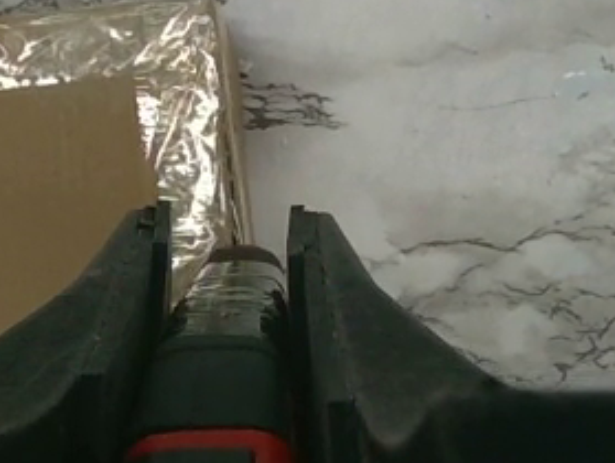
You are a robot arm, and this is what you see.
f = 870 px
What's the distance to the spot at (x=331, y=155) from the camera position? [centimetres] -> About 29 centimetres.
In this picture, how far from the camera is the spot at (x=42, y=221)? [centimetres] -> About 23 centimetres.
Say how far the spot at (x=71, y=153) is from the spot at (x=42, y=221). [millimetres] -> About 20 millimetres.
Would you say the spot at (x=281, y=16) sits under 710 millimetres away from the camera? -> Yes.
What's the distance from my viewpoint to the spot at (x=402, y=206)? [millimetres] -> About 287 millimetres.
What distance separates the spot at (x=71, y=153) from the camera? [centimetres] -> About 23 centimetres.
